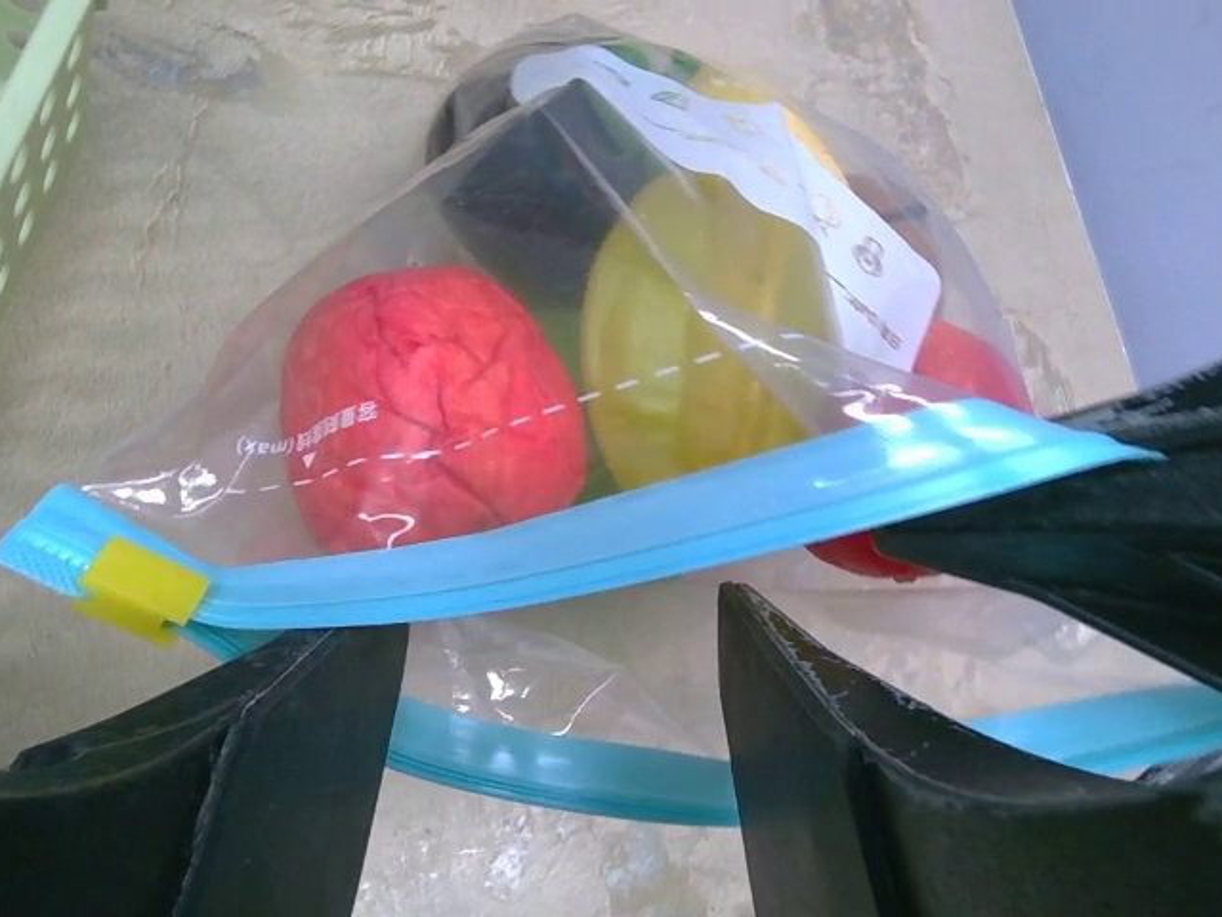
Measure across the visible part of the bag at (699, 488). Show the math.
Actual size ~ 24.4 cm
Endpoints: (290, 281), (1211, 748)
Apparent size = sqrt((1211 - 290)**2 + (748 - 281)**2) = 1033 px
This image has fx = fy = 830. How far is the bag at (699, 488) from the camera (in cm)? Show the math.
Depth = focal length * actual size / apparent size = 830 * 24.4 / 1033 = 19.6 cm
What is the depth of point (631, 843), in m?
0.263
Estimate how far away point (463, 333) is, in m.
0.165
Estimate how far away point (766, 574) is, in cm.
31.3
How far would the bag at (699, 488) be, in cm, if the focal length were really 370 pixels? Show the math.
Depth = focal length * actual size / apparent size = 370 * 24.4 / 1033 = 8.7 cm
